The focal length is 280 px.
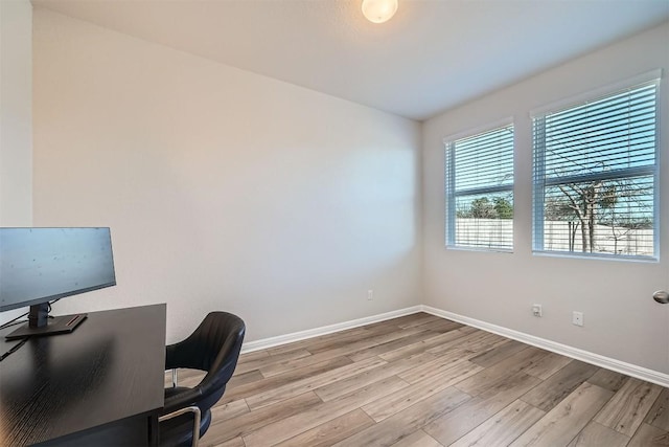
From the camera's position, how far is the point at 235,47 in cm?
238

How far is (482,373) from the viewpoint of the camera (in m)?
2.31

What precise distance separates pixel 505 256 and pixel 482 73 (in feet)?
6.33

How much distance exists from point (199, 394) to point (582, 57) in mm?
3747

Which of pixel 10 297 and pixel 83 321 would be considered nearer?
pixel 10 297

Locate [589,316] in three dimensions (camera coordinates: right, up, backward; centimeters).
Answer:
(226, -82, -248)

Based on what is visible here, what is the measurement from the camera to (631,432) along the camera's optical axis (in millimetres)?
1631

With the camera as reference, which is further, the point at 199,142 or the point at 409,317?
the point at 409,317

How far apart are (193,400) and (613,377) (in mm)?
3022

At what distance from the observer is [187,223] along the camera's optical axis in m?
2.45

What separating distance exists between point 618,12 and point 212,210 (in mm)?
3457

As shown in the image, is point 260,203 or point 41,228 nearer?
point 41,228

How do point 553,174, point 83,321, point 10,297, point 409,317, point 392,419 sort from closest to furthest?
point 10,297, point 83,321, point 392,419, point 553,174, point 409,317

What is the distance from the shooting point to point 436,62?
2.58 meters

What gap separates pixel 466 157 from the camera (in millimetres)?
3535

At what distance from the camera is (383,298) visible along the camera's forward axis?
3637 mm

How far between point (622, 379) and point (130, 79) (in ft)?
14.9

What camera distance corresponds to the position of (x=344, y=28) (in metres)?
2.14

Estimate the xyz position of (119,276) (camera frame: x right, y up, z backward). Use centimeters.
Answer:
(-168, -42, -219)

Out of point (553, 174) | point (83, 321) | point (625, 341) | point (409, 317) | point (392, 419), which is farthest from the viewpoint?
point (409, 317)

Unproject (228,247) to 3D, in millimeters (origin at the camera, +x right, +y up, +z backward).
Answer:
(-996, -226, -2627)

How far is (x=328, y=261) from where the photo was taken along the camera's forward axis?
10.5ft

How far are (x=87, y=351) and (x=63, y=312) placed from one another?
1.34m
